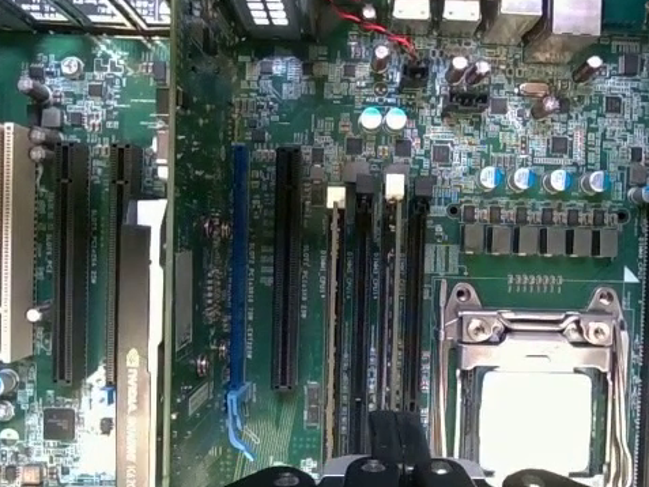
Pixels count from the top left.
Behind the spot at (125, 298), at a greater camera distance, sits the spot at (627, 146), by 6.3 cm.
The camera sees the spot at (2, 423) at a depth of 20.9 cm.
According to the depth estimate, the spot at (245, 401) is 20.7 cm from the camera.
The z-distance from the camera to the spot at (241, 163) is 20.6 cm.
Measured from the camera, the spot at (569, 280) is 20.2 cm away.
